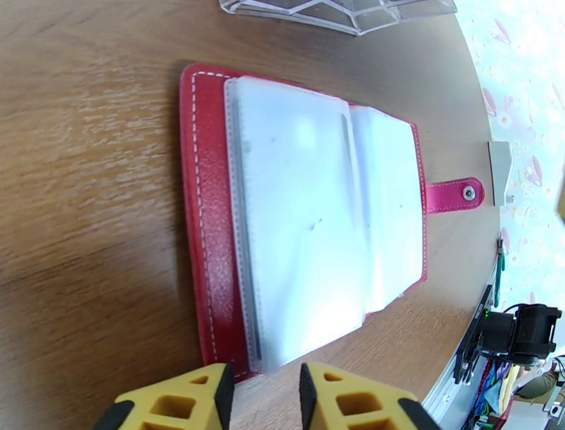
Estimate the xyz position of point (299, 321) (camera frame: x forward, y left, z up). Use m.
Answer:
(0.092, -0.009, -0.032)

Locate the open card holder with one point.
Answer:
[310,220]

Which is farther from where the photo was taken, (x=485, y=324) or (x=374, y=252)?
(x=485, y=324)

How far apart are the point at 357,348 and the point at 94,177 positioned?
0.448 ft

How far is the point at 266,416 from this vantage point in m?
0.102

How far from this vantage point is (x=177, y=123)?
0.080m

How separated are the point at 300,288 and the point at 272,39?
9.3 cm

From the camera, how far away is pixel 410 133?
0.150 meters

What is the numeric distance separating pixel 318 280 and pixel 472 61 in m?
0.578

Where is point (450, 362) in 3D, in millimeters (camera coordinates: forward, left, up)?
(260, -204, -158)

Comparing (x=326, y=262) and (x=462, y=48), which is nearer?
(x=326, y=262)

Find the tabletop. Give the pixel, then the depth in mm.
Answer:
(91, 177), 65 mm

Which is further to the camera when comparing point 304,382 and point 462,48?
point 462,48

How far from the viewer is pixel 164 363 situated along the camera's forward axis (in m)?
0.078

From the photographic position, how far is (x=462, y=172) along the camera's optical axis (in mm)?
251

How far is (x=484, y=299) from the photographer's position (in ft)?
1.142

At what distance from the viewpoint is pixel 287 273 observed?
0.295 feet

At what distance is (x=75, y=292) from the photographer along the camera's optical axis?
63 mm

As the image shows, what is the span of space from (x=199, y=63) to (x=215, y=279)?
6.4cm
